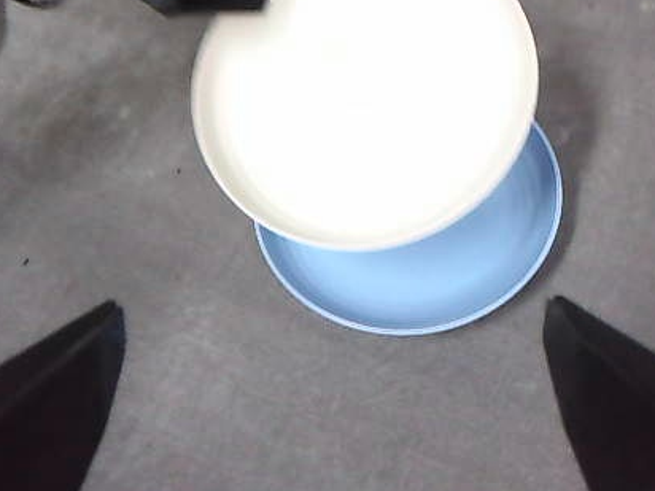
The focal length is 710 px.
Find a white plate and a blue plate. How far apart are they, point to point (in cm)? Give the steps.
White plate: at (366, 83), depth ~ 41.6 cm
Blue plate: at (449, 264), depth ~ 45.2 cm
Gap in the image plane ~ 12.3 cm
Depth gap = 45.2 - 41.6 = 3.6 cm
Distance = sqrt(gap in the image plane**2 + depth gap**2) = sqrt(12.3**2 + 3.6**2) = 12.8 cm
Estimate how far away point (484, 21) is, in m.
0.402
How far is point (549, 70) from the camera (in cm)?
52.9
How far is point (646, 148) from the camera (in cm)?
48.1
